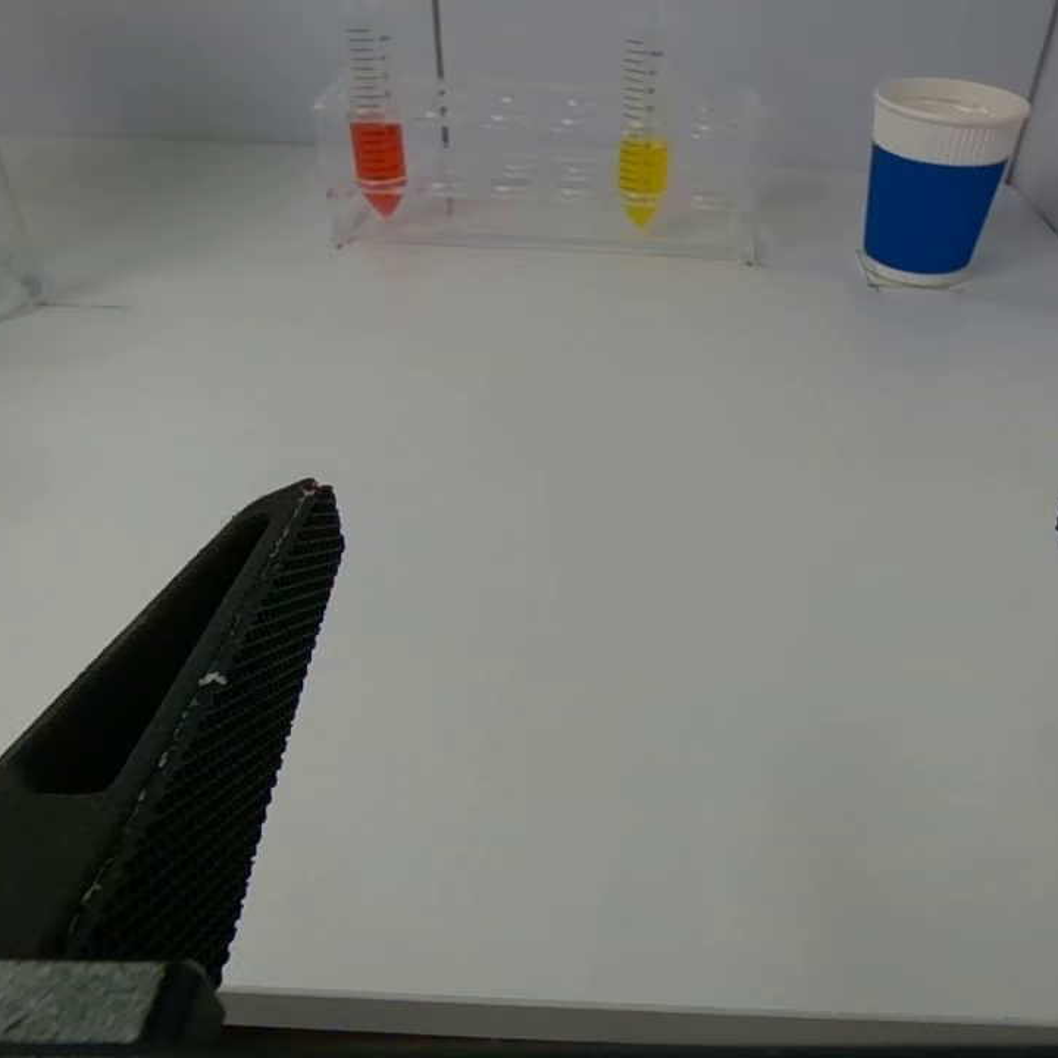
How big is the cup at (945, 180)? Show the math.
Actual size ≈ 10.8 cm
Edge pixels: (937, 286), (953, 79)
Apparent size = √((953 − 937)² + (286 − 79)²) = 208 px
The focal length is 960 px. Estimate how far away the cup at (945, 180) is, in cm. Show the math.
Distance = focal length × actual size / apparent size = 960 × 10.8 / 208 = 49.8 cm
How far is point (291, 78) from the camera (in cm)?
64.6
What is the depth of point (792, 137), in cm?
66.2
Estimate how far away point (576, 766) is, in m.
0.260
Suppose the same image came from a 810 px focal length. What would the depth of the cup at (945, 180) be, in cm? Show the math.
Distance = focal length × actual size / apparent size = 810 × 10.8 / 208 = 42.1 cm
